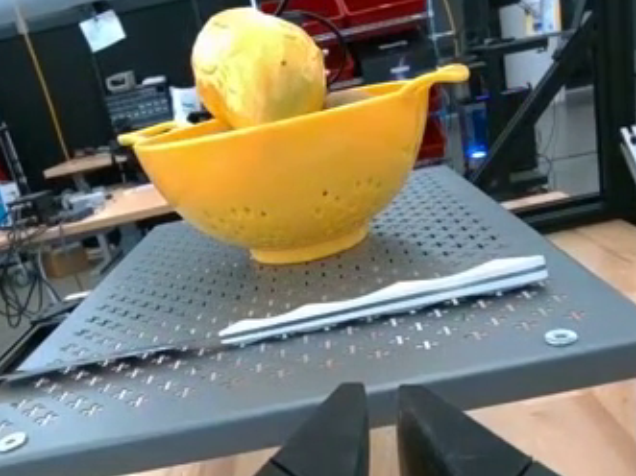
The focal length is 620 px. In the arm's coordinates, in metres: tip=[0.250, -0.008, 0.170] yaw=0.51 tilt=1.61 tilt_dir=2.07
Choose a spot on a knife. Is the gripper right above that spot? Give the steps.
Knife: at (500, 275)
Where the gripper would land: below the picture
Gap right in the picture: about 0.050 m
Gap up in the picture: about 0.121 m
Picture right, in the arm's axes = (cos(yaw), sin(yaw)) = (cos(0.51), sin(0.51)) = (0.873, 0.488)
Picture up, in the arm's axes = (-sin(yaw), cos(yaw)) = (-0.488, 0.873)
Move = gap right * picture right + gap up * picture up = 0.050 * (0.873, 0.488) + 0.121 * (-0.488, 0.873) = (-0.015, 0.130) m
Target = tip + move = (0.250, -0.008) + (-0.015, 0.130) = (0.235, 0.122) m
Distance to move = sqrt((-0.015)^2 + 0.130^2) = 0.131 m
Lined up (within 0.02 m)? 0.131 >= 0.02, so no
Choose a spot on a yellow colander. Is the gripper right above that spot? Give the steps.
Yellow colander: at (281, 187)
Where the gripper would land: below the picture
Gap right in the picture: about -0.025 m
Gap up in the picture: about 0.166 m
Picture right, in the arm's axes = (cos(yaw), sin(yaw)) = (cos(0.51), sin(0.51)) = (0.873, 0.488)
Picture up, in the arm's axes = (-sin(yaw), cos(yaw)) = (-0.488, 0.873)
Move = gap right * picture right + gap up * picture up = -0.025 * (0.873, 0.488) + 0.166 * (-0.488, 0.873) = (-0.103, 0.133) m
Target = tip + move = (0.250, -0.008) + (-0.103, 0.133) = (0.147, 0.125) m
Distance to move = sqrt((-0.103)^2 + 0.133^2) = 0.168 m
Lined up (within 0.02 m)? 0.168 >= 0.02, so no
